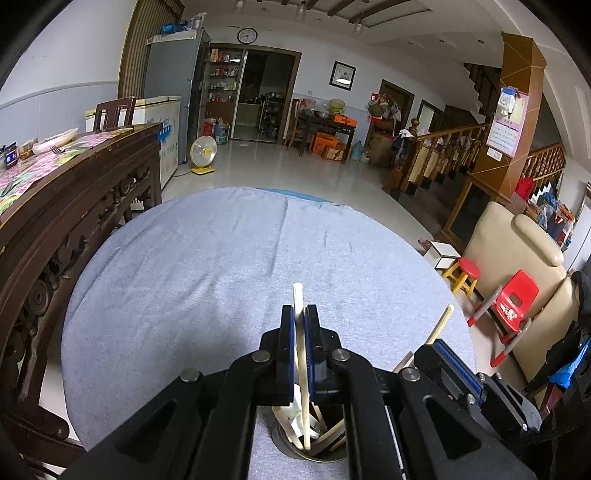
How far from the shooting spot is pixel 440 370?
0.10 metres

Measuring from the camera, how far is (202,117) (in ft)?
9.72

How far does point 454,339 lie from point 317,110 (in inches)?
168.86

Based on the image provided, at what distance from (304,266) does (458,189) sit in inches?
122.65

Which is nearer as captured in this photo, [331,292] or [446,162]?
[331,292]

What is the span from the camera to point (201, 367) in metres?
0.26

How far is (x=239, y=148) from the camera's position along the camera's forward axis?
3.43m

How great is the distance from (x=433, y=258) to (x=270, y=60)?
4504 mm

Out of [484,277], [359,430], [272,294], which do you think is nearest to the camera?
[359,430]

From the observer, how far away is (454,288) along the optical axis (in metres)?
1.48

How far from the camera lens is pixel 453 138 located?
8.099 ft

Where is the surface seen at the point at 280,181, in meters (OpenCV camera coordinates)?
(-0.166, -0.839, 2.541)

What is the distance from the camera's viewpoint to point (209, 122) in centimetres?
325.0

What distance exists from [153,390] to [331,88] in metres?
4.87

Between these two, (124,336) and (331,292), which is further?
(331,292)

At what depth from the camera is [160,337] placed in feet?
0.91

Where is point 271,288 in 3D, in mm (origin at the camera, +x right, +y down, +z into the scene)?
(-42, 64, 404)

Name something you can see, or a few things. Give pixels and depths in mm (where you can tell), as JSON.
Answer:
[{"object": "pale chopstick", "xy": [298, 295]}, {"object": "metal utensil holder", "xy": [284, 448]}, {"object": "beige sofa", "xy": [517, 251]}, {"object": "round table", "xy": [222, 277], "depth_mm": 402}, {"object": "small stool", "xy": [467, 269], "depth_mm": 1418}, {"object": "dark carved wooden table", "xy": [55, 206]}]
